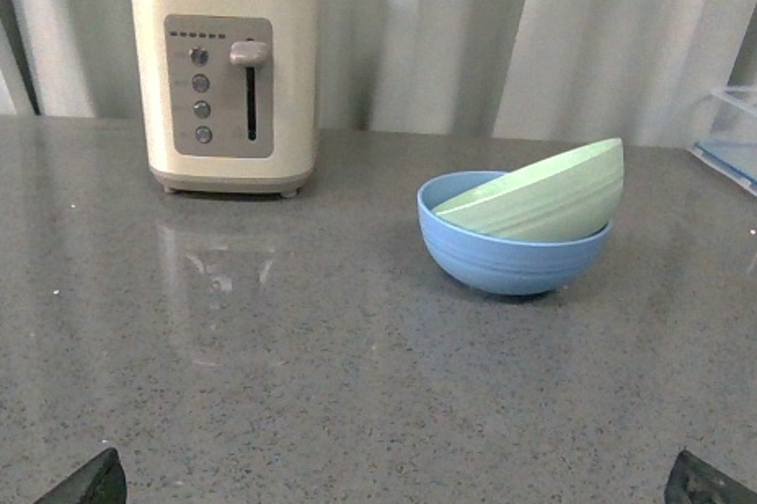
Q: how much further does the gripper need to advance to be level with the blue bowl seen at (x=501, y=266)
A: About 12.0 in along the axis.
Q: In image terms, is the blue bowl seen at (x=501, y=266) left of the end effector? (yes/no)
A: no
